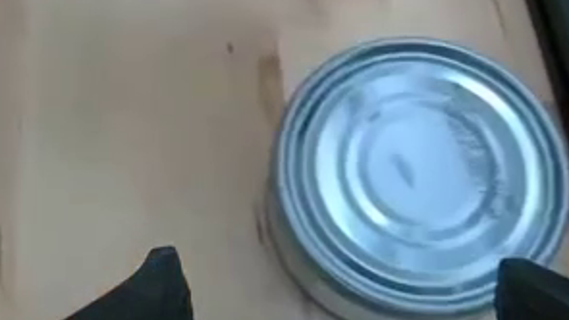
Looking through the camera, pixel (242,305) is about 186 mm away.
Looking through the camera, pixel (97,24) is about 224 mm away.
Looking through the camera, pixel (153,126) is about 209 mm away.
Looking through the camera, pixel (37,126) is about 207 mm away.
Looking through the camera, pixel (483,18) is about 232 mm away.
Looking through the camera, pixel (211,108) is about 212 mm away.
